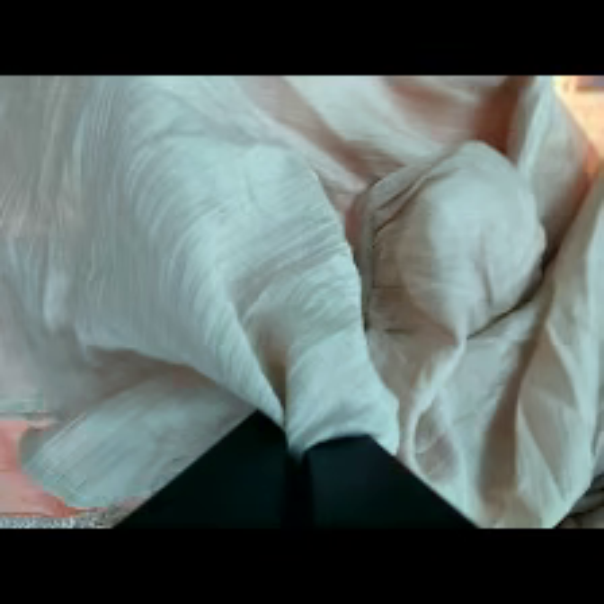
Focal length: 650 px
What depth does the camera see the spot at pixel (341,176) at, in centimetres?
27.0cm
